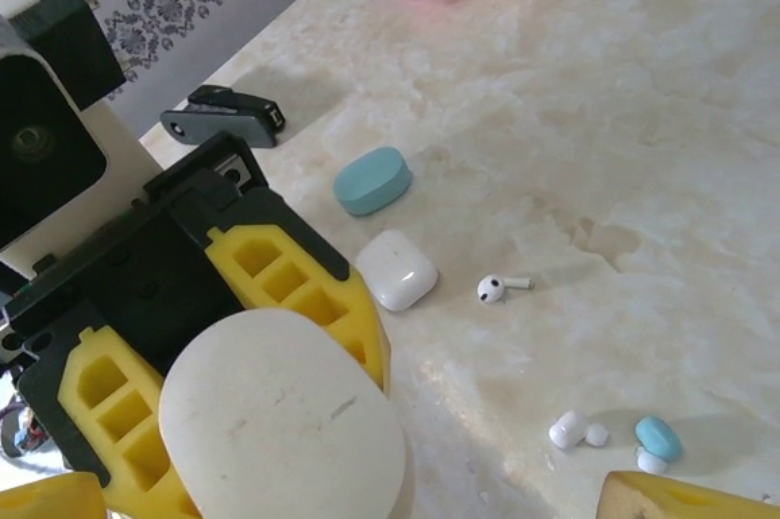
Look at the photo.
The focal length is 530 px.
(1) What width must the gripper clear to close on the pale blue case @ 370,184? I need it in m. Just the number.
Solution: 0.056
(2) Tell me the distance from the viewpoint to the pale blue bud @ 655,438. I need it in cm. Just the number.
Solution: 24.8
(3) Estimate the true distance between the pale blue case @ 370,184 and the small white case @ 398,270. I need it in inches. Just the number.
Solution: 3.3
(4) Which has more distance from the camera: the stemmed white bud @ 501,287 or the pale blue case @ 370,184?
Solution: pale blue case
